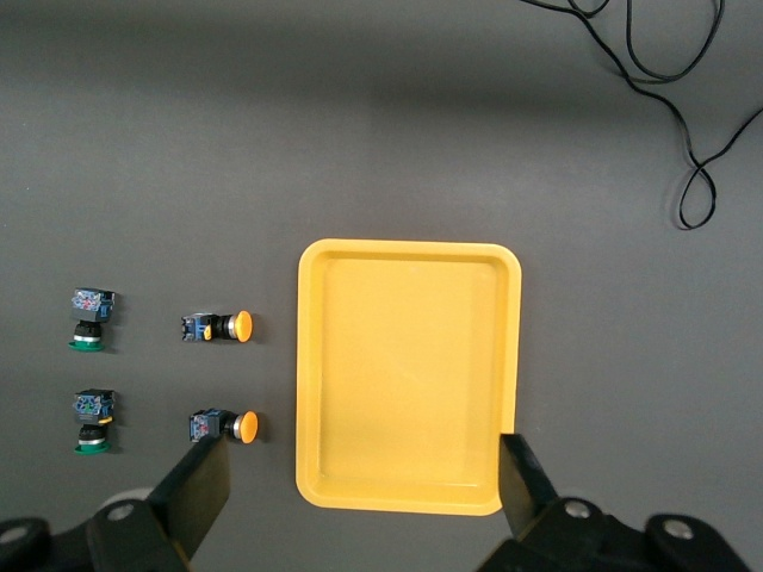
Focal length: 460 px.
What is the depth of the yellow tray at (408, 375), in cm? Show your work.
True span ≈ 33.4 cm
Edge pixels: (401, 512), (411, 241)
Span in the image = √((411 − 401)² + (512 − 241)²) = 271 px
Depth = focal length × true span ÷ span in the image = 460 × 33.4 ÷ 271 = 56.7 cm
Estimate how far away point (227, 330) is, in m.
0.567
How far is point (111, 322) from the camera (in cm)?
60.6
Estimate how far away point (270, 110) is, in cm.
57.7
